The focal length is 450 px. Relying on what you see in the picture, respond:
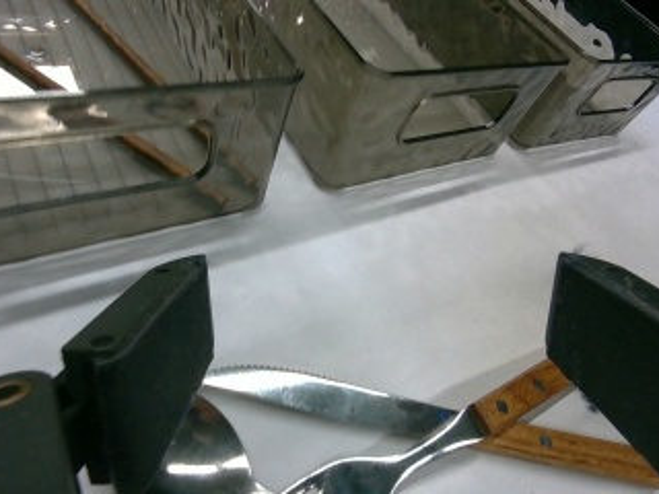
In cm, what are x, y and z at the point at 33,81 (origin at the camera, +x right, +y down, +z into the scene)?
(-14.7, -8.3, 22.7)

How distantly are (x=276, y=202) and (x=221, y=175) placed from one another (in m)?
0.046

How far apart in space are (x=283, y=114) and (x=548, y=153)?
25.0cm

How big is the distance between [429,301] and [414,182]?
84mm

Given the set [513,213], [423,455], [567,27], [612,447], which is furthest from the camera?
[567,27]

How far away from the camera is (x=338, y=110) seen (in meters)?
0.211

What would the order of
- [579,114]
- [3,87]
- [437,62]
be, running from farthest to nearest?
[437,62]
[579,114]
[3,87]

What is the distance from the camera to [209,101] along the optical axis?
15.4 centimetres

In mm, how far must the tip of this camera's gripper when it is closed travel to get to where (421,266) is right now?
125

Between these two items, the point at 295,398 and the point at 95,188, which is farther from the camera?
the point at 95,188

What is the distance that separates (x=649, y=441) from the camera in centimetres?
7.2

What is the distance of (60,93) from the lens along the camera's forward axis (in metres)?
0.128

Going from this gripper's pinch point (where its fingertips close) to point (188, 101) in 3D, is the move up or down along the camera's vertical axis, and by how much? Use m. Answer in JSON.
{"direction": "up", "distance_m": 0.056}

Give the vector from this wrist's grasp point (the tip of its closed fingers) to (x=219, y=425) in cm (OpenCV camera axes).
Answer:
(-5.2, 5.4, 4.4)

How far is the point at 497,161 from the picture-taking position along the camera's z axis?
31.2cm

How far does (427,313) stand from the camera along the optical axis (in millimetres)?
216

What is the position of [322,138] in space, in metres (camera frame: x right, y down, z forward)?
(-0.004, -0.055, 0.230)

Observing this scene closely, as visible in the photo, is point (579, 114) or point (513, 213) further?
point (579, 114)

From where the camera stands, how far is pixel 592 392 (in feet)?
0.276

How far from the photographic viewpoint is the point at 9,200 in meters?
0.186

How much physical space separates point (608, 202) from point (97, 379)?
1.176ft

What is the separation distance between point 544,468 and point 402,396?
0.068m

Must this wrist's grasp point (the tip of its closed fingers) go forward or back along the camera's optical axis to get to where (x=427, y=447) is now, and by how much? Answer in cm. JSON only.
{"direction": "forward", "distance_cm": 5.2}

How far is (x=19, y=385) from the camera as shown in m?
0.063

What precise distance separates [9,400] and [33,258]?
0.451 ft

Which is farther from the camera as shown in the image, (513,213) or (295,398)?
(513,213)

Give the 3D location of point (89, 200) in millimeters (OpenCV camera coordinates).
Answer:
(-87, -17, 165)
